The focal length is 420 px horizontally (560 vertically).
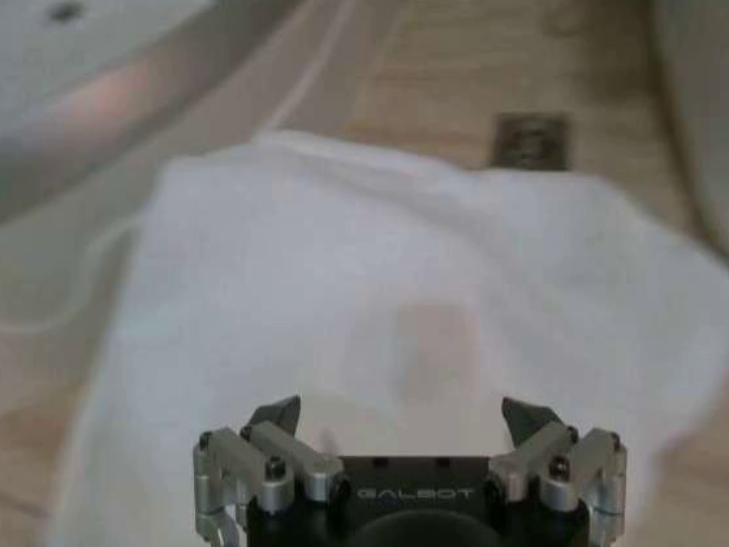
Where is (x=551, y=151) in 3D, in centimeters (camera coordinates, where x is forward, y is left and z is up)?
(48.7, -21.8, 10.7)

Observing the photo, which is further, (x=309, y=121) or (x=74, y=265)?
(x=309, y=121)

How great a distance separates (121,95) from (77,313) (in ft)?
0.545

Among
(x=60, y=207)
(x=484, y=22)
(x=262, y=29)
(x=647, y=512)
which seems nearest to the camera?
(x=647, y=512)

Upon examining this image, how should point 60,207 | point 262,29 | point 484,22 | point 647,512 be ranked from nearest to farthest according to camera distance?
point 647,512, point 60,207, point 262,29, point 484,22

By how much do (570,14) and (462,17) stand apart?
16.5 cm

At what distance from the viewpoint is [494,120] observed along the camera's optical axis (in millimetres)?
532

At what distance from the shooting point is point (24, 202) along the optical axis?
1.276 feet

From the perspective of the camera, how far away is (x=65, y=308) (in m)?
0.422

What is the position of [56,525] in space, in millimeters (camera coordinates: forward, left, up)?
(326, 231, -142)

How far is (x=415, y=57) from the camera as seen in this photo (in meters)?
0.646

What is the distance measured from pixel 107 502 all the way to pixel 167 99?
282mm

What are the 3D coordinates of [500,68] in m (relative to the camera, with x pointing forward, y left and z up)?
(0.590, -0.192, 0.218)

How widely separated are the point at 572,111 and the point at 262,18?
38.6cm

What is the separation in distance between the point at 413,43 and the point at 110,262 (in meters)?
0.487

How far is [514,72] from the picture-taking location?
22.79 inches

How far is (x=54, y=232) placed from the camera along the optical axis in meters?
0.403

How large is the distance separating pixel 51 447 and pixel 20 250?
139 millimetres

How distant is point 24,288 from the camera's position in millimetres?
404

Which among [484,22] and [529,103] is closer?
[529,103]

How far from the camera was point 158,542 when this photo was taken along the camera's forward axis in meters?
0.296

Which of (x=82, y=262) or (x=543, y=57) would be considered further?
(x=543, y=57)

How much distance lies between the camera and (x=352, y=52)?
25.44 inches
